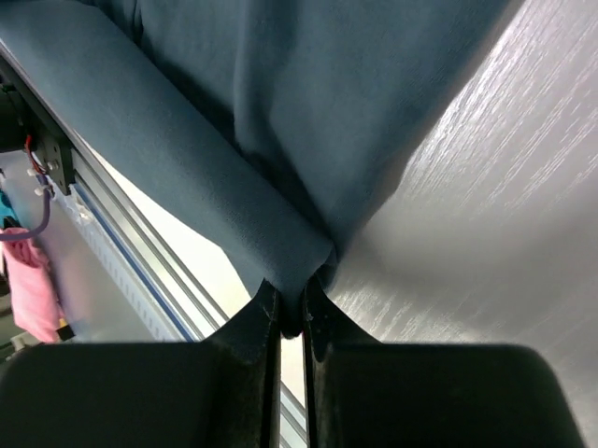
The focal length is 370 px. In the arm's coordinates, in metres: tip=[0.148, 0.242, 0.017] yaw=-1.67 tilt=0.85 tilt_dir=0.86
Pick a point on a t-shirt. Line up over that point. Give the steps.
T-shirt: pixel (280, 121)
Where the gripper would land: (312, 264)
Error right in the image ≈ -0.013 m
Error up in the image ≈ 0.059 m
Image right, in the arm's axes = (cos(yaw), sin(yaw)) = (cos(-1.67), sin(-1.67)) = (-0.099, -0.995)
Image up, in the arm's axes = (-sin(yaw), cos(yaw)) = (0.995, -0.099)
Move = error right * image right + error up * image up = -0.013 * (-0.099, -0.995) + 0.059 * (0.995, -0.099) = (0.060, 0.007) m
Goal = tip + move = (0.148, 0.242) + (0.060, 0.007) = (0.208, 0.249) m
Length of the move = sqrt(0.060^2 + 0.007^2) = 0.060 m
Lined up before moving (within 0.02 m)? 0.060 >= 0.02, so no
